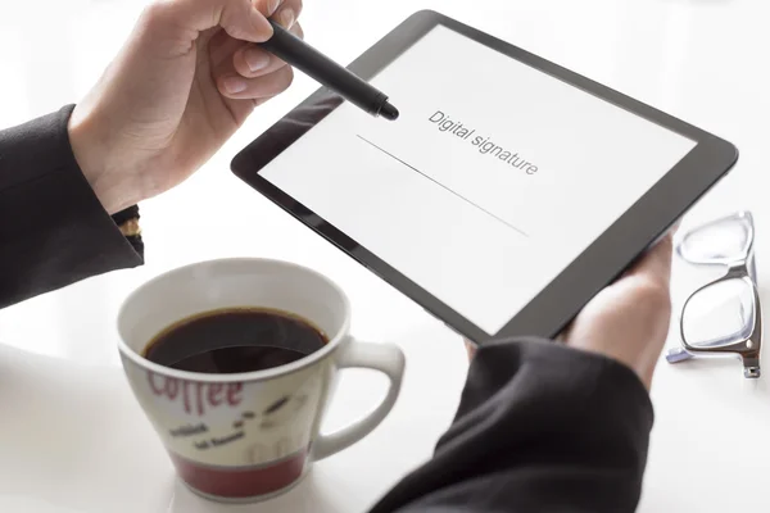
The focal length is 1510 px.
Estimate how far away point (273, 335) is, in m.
0.733
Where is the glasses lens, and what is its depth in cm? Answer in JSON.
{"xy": [719, 314], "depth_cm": 85.6}
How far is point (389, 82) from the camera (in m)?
0.889
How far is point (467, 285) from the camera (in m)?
0.771
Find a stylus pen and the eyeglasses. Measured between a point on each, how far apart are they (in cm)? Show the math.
Stylus pen: pixel (327, 72), depth ~ 84.4 cm
Eyeglasses: pixel (724, 295), depth ~ 86.4 cm
Difference across the image ~ 25.8 cm
Depth difference = 86.4 - 84.4 = 2.0 cm
Distance = sqrt(difference across the image**2 + depth difference**2) = sqrt(25.8**2 + 2.0**2) = 25.9 cm
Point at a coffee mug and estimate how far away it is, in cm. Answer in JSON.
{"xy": [249, 404], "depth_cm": 67.8}
